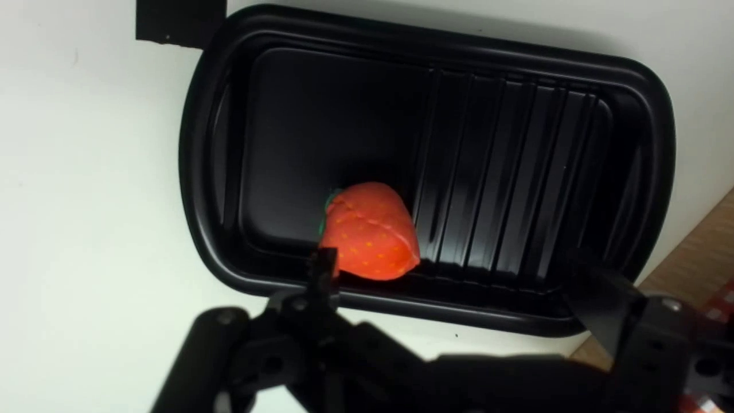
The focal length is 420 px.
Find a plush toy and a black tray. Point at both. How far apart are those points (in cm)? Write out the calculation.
Plush toy: pixel (368, 228), depth ~ 20.6 cm
Black tray: pixel (513, 132), depth ~ 24.2 cm
Gap in the image plane ~ 9.9 cm
Depth gap = 24.2 - 20.6 = 3.6 cm
Distance = sqrt(gap in the image plane**2 + depth gap**2) = sqrt(9.9**2 + 3.6**2) = 10.5 cm
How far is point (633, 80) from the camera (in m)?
0.20
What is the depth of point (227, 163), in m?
0.24
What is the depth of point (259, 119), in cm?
24.2
